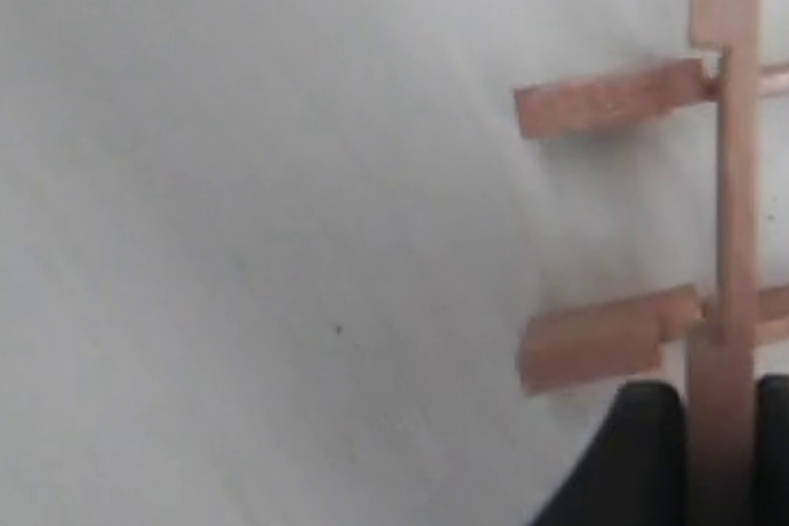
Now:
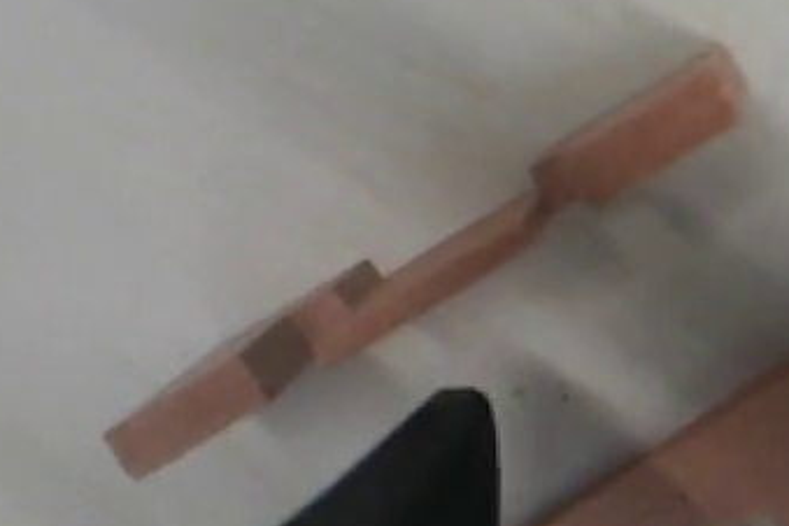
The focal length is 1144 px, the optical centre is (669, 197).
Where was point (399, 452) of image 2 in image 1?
on the gripper
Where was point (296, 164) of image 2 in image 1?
out of view
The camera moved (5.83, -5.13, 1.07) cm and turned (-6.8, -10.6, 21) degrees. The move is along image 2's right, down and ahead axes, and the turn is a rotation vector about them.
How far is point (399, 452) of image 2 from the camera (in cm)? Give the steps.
Match in image 1: it moves with the camera, so can't triangulate
Depth by eye ≈ 9.9 cm
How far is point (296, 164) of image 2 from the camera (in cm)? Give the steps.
Match in image 1: out of view, so can't triangulate
Depth by eye ≈ 13.9 cm
